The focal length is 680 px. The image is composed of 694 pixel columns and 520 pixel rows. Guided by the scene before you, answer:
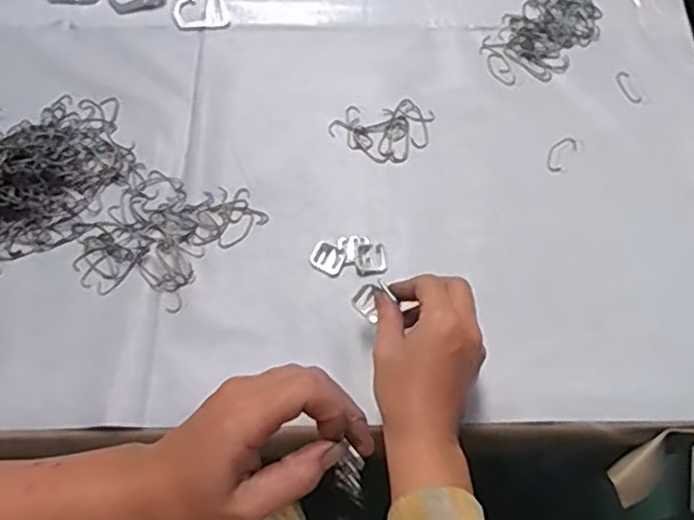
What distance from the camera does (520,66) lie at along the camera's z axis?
2.027 ft

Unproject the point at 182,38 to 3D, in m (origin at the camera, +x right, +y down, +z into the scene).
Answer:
(-0.153, -0.207, 0.644)

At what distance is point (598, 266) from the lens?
1.764ft

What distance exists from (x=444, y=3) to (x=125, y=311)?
40.3cm

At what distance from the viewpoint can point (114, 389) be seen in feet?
1.654

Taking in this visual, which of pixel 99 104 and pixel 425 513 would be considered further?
pixel 99 104

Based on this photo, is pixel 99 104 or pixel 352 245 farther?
pixel 99 104

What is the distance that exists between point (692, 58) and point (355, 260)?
36.7 cm

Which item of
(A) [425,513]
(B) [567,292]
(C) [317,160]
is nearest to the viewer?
(A) [425,513]

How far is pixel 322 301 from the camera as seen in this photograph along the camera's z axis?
0.531 meters

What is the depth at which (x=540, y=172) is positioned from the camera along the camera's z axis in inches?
22.53

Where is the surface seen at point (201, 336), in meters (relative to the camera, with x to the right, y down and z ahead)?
(-0.110, 0.058, 0.522)

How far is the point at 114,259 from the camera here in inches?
21.70

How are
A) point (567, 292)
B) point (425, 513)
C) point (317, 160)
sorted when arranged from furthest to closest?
point (317, 160), point (567, 292), point (425, 513)

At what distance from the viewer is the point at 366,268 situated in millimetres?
542

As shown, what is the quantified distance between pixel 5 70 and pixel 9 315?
0.233 metres

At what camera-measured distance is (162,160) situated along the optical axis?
591 millimetres

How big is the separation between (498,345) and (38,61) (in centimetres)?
47.9

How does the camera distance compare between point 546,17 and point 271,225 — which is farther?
point 546,17

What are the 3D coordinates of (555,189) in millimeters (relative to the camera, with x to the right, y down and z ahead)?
(174, -59, 565)

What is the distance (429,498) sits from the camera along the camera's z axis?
0.389 metres

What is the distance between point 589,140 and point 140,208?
15.14 inches

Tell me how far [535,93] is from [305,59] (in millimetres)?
211
